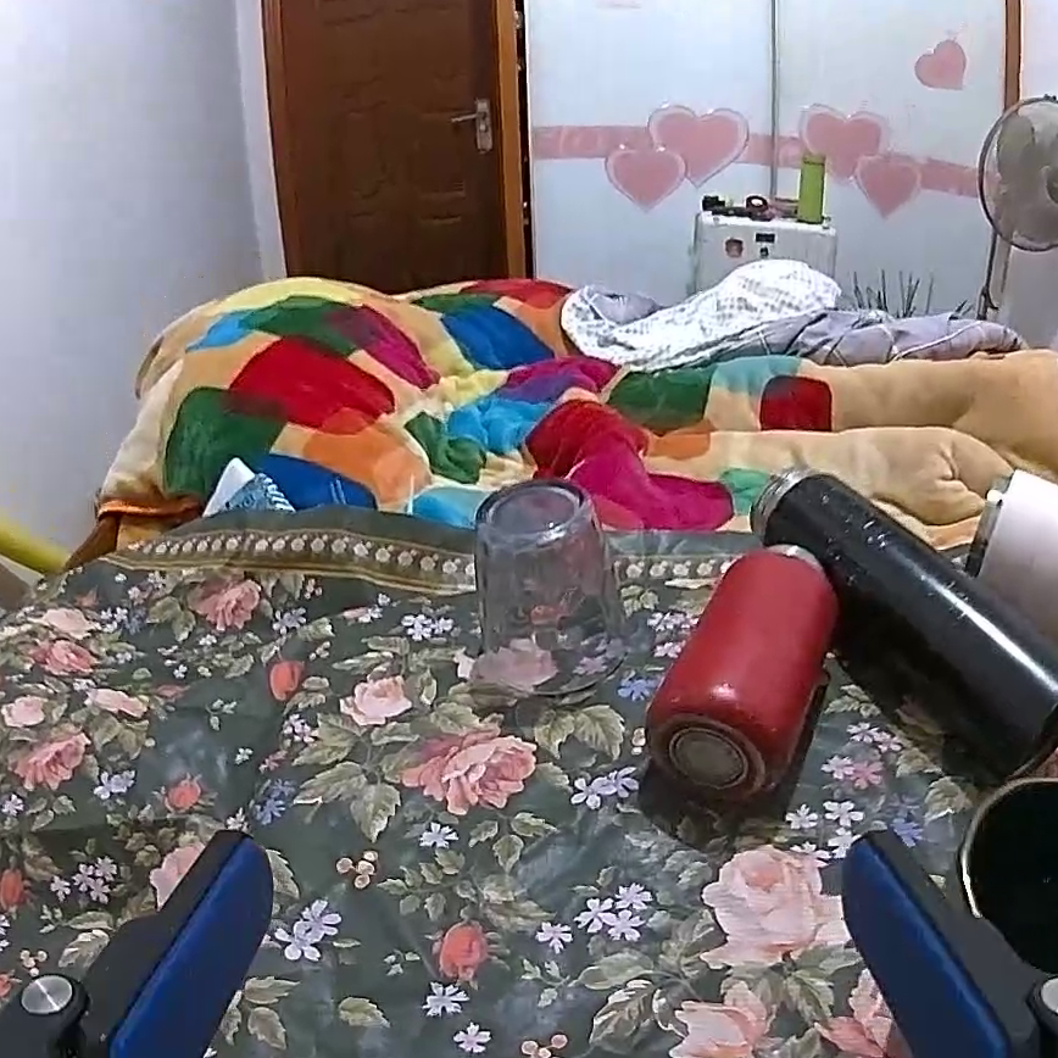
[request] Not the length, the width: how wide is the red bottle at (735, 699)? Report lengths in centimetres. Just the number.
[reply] 5.6
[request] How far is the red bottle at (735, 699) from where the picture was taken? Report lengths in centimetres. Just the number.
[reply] 26.9
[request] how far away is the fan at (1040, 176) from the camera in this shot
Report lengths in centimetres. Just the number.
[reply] 126.7
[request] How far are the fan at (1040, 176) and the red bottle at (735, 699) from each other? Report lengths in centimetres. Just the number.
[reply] 185.8
